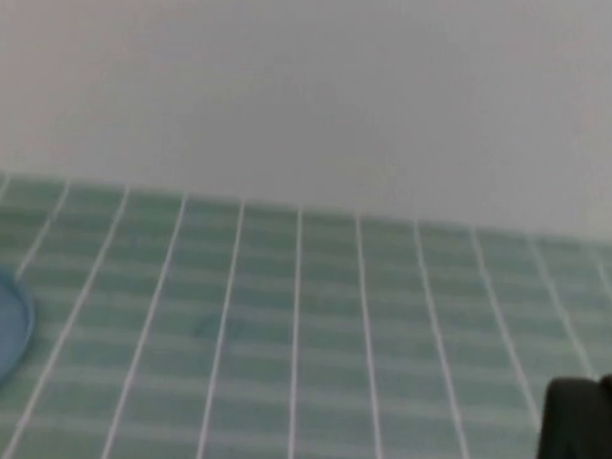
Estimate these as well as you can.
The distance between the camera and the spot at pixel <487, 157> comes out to 63 cm.
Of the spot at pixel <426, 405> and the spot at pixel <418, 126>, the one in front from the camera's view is the spot at pixel <426, 405>.
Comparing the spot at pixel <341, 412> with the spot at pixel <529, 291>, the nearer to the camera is the spot at pixel <341, 412>.
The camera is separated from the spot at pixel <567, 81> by 59 cm.
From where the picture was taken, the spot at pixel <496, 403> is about 50 cm away.
